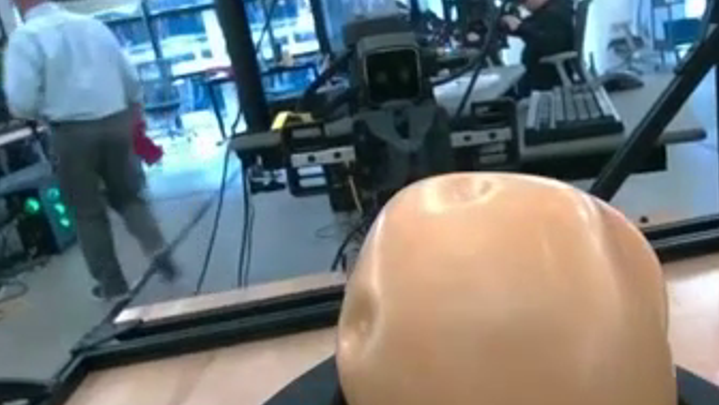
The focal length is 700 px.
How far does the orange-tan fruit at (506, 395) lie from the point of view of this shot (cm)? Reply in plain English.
In camera coordinates, the orange-tan fruit at (506, 395) has a depth of 7.4 centimetres.
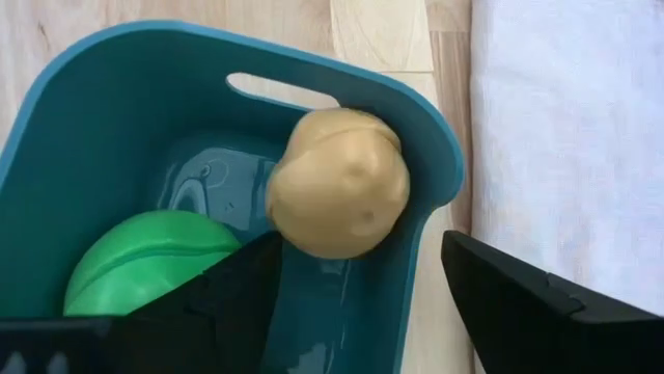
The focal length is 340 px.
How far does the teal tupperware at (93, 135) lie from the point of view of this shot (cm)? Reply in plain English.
In camera coordinates, the teal tupperware at (93, 135) has a depth of 9.1 centimetres.
